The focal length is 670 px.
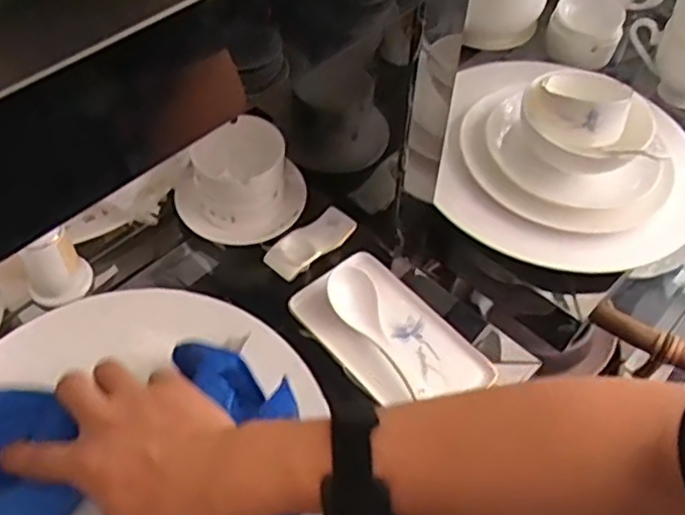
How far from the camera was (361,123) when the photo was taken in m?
0.603

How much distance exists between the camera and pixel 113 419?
0.383 metres

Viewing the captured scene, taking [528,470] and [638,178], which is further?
[638,178]

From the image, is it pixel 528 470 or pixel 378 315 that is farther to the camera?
pixel 378 315

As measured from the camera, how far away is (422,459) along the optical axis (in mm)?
331

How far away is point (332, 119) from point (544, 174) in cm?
18.8

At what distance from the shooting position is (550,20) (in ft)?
2.519

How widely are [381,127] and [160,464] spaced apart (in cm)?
37.8

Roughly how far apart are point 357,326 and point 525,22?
0.458 meters

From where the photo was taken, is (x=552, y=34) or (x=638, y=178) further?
(x=552, y=34)

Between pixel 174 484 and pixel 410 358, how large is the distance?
0.211 metres

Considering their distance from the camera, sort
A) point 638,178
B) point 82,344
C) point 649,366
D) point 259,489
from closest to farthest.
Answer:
point 259,489 → point 82,344 → point 638,178 → point 649,366

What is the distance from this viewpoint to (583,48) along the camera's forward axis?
75.0 centimetres

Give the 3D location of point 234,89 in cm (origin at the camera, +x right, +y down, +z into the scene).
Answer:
(-7.9, -12.2, 48.5)

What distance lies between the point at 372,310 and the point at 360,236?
0.086 m

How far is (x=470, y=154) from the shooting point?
605 millimetres

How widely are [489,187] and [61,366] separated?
1.235 ft

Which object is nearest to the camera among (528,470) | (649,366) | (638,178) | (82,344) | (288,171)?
(528,470)

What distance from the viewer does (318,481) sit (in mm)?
347

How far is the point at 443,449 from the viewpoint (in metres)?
0.329

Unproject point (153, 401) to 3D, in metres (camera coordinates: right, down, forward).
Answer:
(-0.112, 0.085, 0.396)

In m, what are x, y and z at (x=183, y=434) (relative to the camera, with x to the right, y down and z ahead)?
(-0.088, 0.098, 0.372)

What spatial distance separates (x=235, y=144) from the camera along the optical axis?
0.530 meters
